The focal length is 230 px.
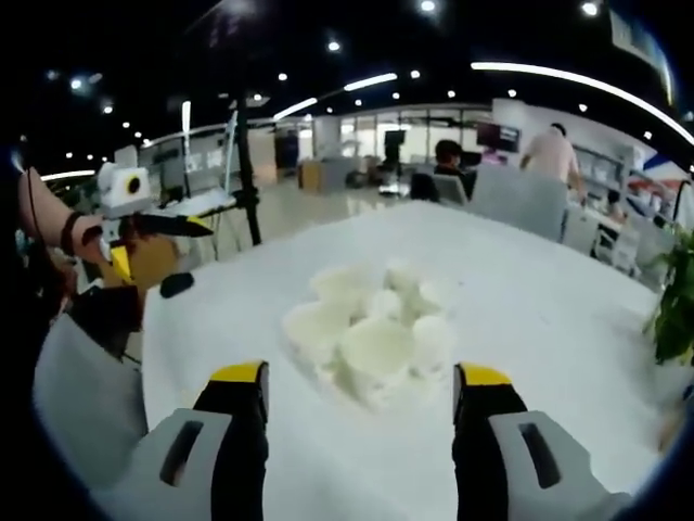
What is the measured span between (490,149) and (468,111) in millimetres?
2723

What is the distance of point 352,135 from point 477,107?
3.124m

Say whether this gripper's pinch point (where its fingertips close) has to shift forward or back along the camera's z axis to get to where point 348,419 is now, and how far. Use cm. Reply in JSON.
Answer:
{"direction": "forward", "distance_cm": 8.3}

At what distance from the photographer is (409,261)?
539 mm

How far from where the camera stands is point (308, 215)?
3.709 m

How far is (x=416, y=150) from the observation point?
4982 mm

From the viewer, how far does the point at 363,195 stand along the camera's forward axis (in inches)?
188.65

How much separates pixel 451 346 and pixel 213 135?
648.5cm

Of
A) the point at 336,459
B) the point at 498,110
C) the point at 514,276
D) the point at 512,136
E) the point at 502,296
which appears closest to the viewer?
the point at 336,459

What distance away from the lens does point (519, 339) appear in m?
0.294

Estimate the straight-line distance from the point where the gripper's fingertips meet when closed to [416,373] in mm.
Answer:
139

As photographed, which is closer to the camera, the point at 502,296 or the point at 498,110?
the point at 502,296

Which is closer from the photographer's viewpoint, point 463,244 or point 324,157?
point 463,244

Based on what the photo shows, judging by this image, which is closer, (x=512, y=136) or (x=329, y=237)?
(x=329, y=237)

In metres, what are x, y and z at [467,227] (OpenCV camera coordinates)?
(0.403, -0.135, 0.773)

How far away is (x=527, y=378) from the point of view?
227mm

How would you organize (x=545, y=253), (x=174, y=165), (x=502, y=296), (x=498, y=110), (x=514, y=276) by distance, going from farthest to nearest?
(x=174, y=165), (x=498, y=110), (x=545, y=253), (x=514, y=276), (x=502, y=296)

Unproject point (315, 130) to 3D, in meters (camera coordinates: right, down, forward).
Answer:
(-1.080, -3.333, 4.997)

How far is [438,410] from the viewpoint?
0.213 meters

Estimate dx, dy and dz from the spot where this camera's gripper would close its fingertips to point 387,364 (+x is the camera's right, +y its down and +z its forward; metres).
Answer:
(0.016, 0.037, 0.070)

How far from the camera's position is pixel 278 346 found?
306mm

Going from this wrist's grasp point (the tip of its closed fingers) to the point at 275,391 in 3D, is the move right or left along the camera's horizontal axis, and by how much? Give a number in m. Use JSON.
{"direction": "left", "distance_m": 0.112}

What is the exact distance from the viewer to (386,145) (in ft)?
14.203

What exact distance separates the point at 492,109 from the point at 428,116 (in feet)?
5.434

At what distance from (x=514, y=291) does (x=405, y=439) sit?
385 mm

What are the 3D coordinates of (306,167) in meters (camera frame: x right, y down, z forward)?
(-1.191, -2.216, 4.873)

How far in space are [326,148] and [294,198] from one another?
5.361 feet
